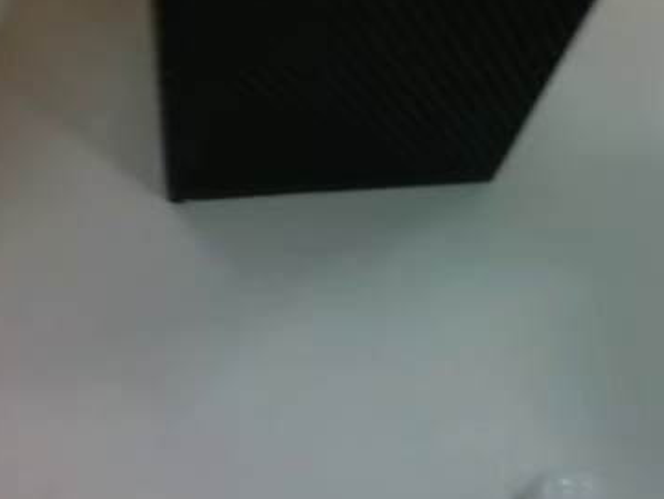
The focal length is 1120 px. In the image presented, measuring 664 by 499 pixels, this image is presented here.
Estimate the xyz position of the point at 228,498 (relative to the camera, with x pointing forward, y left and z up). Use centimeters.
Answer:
(20.9, 1.9, -4.6)

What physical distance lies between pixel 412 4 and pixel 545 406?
0.090 meters

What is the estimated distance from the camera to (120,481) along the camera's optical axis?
0.682ft

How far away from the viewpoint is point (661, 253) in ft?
0.785

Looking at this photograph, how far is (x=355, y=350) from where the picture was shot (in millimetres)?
223

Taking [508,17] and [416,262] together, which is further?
[416,262]

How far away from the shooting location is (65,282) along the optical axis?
22.2 cm

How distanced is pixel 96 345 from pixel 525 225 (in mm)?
92

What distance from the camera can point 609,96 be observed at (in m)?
0.254

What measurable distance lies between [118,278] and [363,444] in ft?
0.190

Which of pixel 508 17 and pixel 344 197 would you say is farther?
pixel 344 197

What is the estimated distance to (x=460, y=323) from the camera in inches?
8.98

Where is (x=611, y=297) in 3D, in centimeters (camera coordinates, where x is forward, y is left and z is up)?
(23.4, -5.9, -1.0)

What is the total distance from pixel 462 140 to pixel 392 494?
0.070m

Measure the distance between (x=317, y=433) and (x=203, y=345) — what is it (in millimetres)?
28

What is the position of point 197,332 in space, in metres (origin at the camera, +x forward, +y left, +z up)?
(0.222, 0.026, -0.016)

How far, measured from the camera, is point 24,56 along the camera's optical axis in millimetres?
241

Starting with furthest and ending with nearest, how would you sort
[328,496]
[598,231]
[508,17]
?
[598,231], [328,496], [508,17]

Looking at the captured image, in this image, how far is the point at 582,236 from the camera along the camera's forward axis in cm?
23.9

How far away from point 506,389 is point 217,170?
72 millimetres

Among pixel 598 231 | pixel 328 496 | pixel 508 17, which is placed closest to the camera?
pixel 508 17

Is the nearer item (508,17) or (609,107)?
(508,17)

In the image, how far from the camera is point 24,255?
224mm
